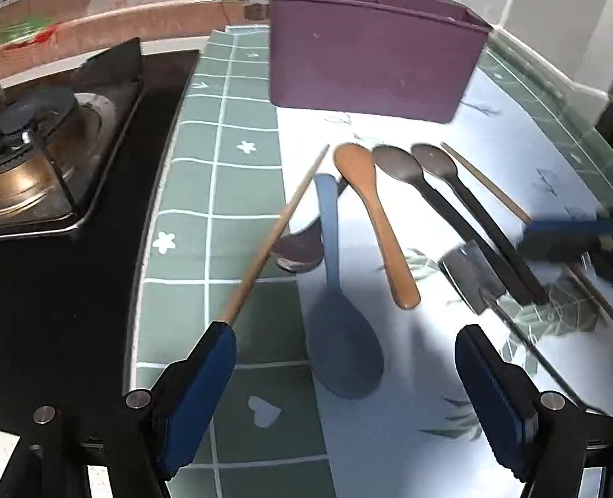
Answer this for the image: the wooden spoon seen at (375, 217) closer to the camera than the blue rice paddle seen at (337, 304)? Nope
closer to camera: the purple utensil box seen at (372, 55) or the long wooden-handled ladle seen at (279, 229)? long wooden-handled ladle
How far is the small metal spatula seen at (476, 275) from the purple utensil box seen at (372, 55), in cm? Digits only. 19.0
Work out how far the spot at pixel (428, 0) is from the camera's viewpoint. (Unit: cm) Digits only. 26.8
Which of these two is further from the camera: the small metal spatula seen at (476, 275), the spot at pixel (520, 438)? small metal spatula seen at (476, 275)
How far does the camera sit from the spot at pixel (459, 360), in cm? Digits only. 10.5
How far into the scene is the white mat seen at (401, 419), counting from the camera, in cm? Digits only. 14.8
